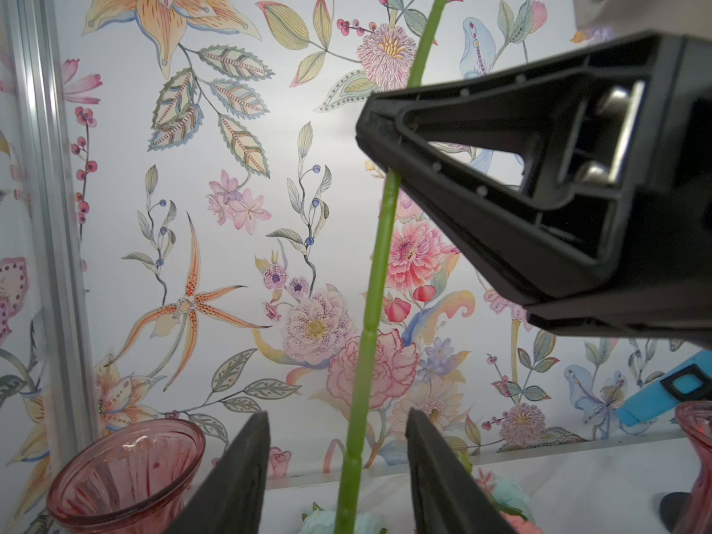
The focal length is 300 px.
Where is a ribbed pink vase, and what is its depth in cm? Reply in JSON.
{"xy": [117, 492], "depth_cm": 23.9}
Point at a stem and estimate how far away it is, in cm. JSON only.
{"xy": [1, 353], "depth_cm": 34.6}
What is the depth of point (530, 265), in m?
0.08
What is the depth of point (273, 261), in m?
0.47
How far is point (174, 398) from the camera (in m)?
0.47
